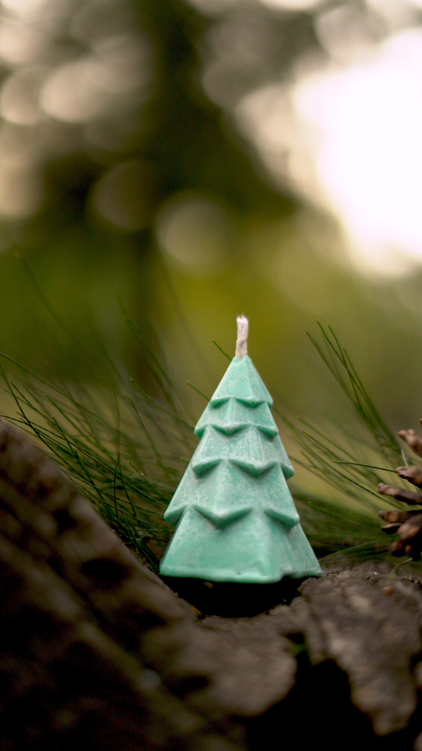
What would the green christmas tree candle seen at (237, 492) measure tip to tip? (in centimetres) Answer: 7.3
